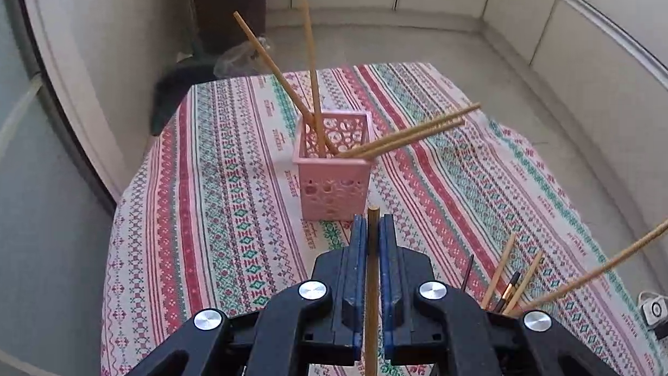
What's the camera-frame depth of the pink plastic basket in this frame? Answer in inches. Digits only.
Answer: 13.0
